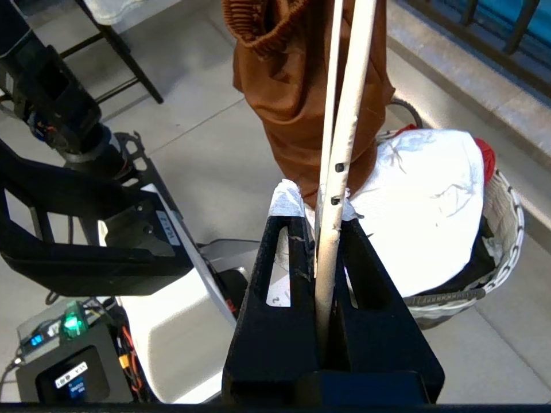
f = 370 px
the spot at <519, 391>/the spot at <138, 73> closer to camera	the spot at <519, 391>
depth of the spot at <395, 18>	986 mm
farther from lens, the spot at <523, 374> or the spot at <158, 126>	the spot at <158, 126>
the spot at <204, 195> range from camera	1176 mm
viewer distance to the spot at <454, 245>	612 mm
